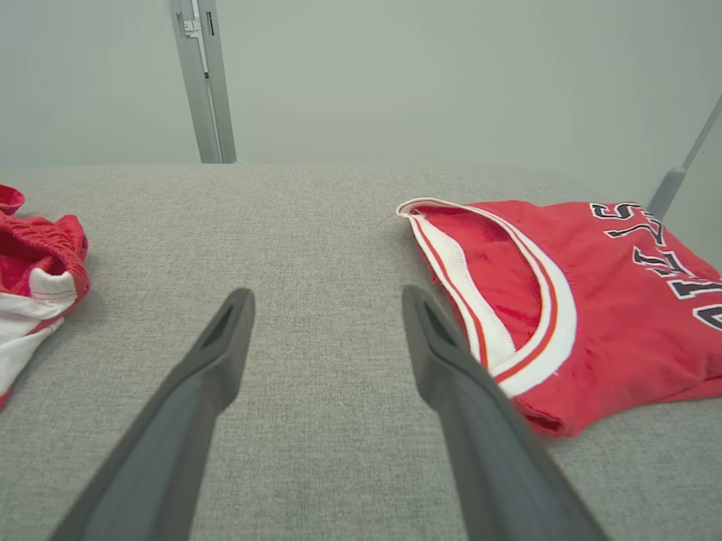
the spot at x=598, y=415 camera range: 0.185 meters
measured depth of the spot at x=214, y=177: 0.382 meters
depth of the spot at x=552, y=249: 0.263 meters
camera depth of the spot at x=666, y=458: 0.188 meters
distant one of the spot at x=642, y=51, the spot at x=253, y=279: The spot at x=642, y=51
the spot at x=642, y=51 ↔ the spot at x=253, y=279 distance: 0.836 meters
